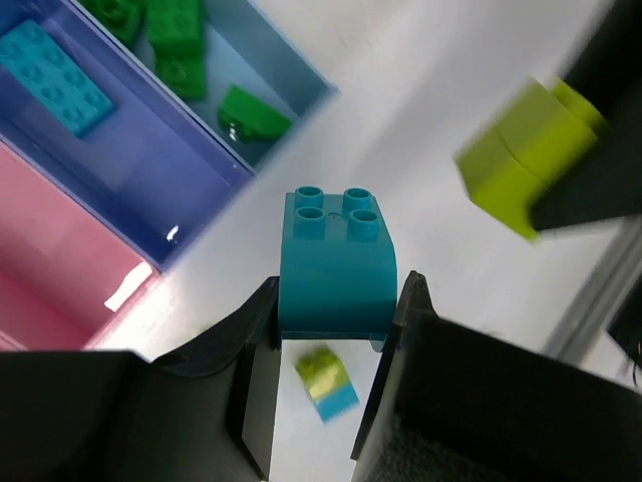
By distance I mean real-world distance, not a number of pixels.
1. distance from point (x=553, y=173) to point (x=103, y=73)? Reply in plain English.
roughly 278 millimeters
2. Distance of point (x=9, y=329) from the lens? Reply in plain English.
Approximately 209 millimeters.
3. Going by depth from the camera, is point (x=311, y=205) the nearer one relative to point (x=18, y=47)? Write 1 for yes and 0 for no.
1
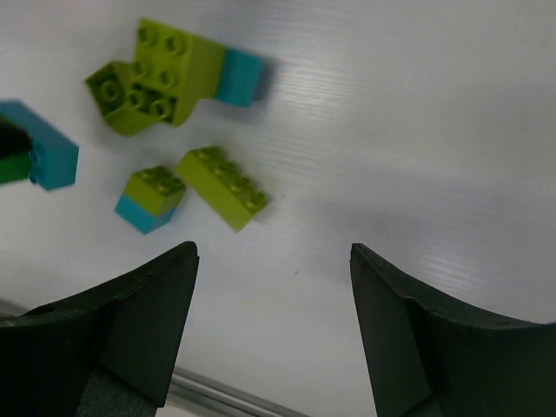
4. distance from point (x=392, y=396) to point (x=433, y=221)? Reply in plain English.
roughly 161 millimeters
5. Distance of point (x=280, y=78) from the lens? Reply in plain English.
Approximately 231 millimeters.
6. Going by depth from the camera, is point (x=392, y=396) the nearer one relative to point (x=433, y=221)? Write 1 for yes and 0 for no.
1
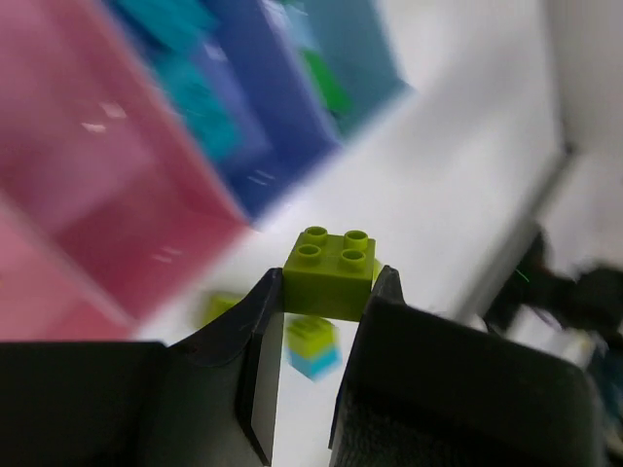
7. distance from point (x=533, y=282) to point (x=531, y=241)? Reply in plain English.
roughly 59 millimeters
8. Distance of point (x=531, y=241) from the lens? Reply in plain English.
Approximately 550 millimeters.
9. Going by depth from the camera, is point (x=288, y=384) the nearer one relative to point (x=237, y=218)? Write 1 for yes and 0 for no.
0
